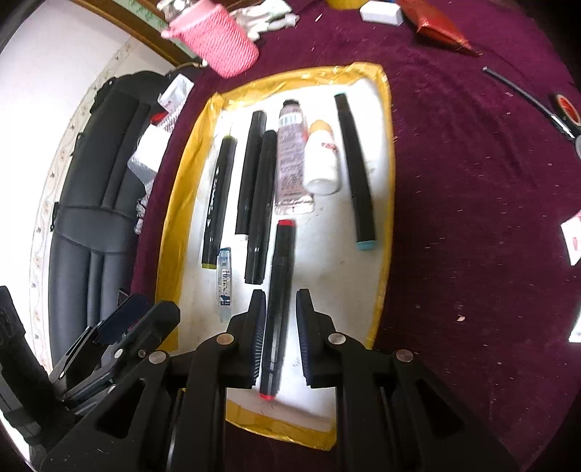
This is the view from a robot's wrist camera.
(1) How far from the camera would you say the red-capped marker at pixel (x=281, y=290) is, in m?
Solution: 0.160 m
(2) Looking at this photo, is the surface at (x=307, y=55) farther from the camera than the surface at (x=308, y=234)? Answer yes or no.
Solution: Yes
(3) Pick the farther one: the surface at (x=181, y=259) or the surface at (x=368, y=222).
Solution: The surface at (x=181, y=259)
